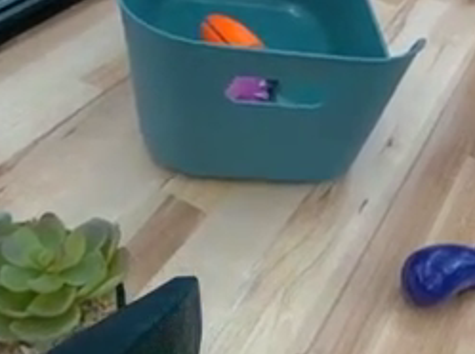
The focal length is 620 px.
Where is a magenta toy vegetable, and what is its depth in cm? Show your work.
Position in the image: (449, 269)
Opposite edges: (444, 245), (460, 293)
Span in the image = sqrt((460 - 444)**2 + (293 - 245)**2) = 51 px
Actual span ~ 3.1 cm
Distance from the camera = focal length * actual span / span in the image = 620 * 3.1 / 51 = 37.7 cm
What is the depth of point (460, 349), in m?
0.371
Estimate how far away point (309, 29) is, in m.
0.577
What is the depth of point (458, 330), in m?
0.380
